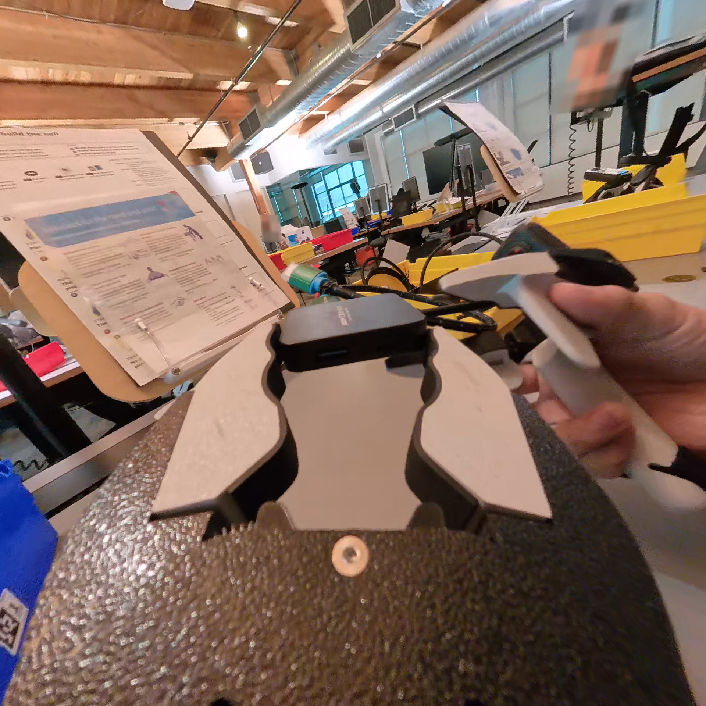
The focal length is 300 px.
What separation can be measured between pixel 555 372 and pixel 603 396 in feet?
0.076

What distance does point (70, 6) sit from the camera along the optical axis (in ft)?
9.247

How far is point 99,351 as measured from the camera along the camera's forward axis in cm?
38.1

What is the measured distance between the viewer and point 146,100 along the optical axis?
170.78 inches

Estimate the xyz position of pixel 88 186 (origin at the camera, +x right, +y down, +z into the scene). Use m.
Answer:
(-0.405, -0.255, 0.454)

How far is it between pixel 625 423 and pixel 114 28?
5334mm

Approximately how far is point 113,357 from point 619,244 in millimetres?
892

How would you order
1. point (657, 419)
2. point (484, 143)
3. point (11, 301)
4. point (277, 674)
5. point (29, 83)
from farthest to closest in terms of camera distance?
point (29, 83)
point (11, 301)
point (484, 143)
point (657, 419)
point (277, 674)

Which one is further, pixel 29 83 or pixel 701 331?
pixel 29 83

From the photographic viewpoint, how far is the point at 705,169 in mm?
2109

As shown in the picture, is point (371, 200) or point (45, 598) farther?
point (371, 200)

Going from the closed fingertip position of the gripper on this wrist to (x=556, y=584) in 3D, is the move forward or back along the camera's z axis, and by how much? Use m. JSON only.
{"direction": "back", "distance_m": 0.094}

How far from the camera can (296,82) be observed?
4.057 meters

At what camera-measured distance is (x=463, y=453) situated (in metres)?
0.070

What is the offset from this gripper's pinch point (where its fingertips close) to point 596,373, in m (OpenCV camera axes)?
(0.127, 0.021, 0.011)

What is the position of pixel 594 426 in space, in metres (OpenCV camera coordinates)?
(0.120, 0.037, 0.147)

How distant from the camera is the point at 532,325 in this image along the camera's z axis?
19.8 centimetres

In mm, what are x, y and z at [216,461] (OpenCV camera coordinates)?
(-32, 25, 68)

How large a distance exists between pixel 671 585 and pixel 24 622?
448 millimetres

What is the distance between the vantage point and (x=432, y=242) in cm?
101.0

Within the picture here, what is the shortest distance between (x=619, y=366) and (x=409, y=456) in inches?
6.00

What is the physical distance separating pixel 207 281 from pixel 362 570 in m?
0.532

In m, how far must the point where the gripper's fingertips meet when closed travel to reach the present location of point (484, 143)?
1.256

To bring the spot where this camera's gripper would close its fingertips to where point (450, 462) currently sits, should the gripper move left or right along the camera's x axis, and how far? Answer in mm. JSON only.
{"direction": "right", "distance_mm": 23}

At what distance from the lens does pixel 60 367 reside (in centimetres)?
140.0

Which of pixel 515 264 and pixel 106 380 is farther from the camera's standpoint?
pixel 106 380

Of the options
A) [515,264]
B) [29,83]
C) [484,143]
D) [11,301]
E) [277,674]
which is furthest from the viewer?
[29,83]
